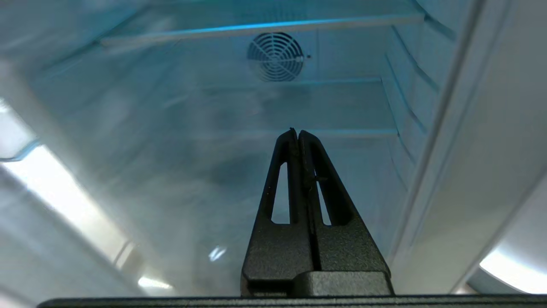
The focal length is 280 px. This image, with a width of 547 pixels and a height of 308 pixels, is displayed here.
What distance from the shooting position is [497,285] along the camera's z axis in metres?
0.350

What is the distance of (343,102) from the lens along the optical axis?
0.388m

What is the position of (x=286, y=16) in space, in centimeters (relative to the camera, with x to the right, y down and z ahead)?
(1.5, -17.9, 35.9)

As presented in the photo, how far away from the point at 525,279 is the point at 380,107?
297mm

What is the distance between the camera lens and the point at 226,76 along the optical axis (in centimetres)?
44.8

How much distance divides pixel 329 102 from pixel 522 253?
35.6 cm

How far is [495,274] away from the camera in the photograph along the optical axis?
36.8cm

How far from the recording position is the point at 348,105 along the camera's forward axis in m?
0.382

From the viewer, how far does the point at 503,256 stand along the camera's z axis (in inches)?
15.63

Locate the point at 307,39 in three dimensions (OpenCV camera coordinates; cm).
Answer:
(4.4, -15.9, 38.3)

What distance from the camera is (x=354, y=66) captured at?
39.8 centimetres

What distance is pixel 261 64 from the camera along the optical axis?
42.0 centimetres

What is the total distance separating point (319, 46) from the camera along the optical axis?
0.387m

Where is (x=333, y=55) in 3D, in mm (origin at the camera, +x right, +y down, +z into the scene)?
(82, -140, 393)

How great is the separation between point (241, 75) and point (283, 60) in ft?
0.241

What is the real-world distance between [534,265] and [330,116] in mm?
352
